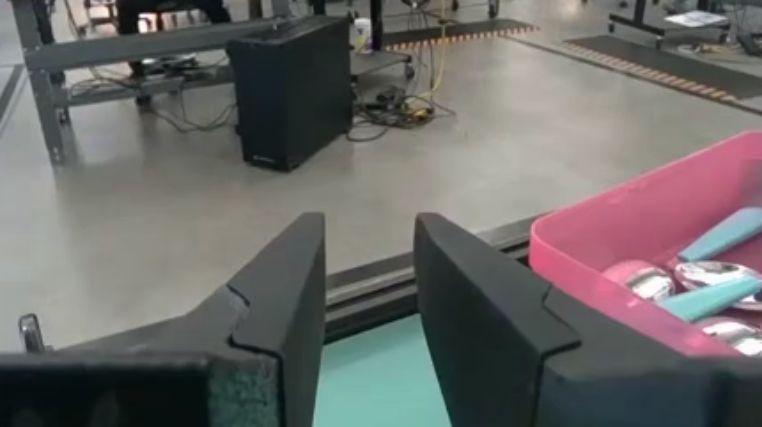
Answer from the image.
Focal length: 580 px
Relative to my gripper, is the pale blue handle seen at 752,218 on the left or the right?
Right.
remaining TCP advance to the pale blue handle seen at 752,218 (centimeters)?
27.0 centimeters.
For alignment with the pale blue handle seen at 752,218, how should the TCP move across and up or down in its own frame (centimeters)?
30.2 centimeters to the right / 14.0 centimeters down.
